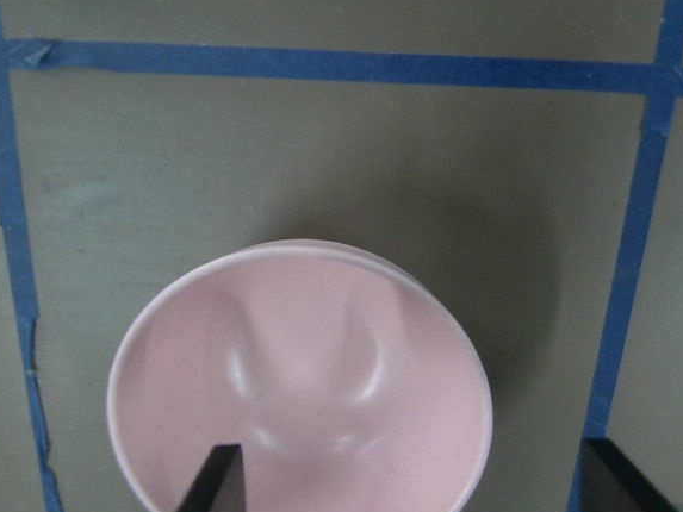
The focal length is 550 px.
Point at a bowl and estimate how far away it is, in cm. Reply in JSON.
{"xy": [302, 351], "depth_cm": 22.0}
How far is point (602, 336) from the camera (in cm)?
22.0
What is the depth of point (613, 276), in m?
0.21
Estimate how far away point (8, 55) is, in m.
0.19
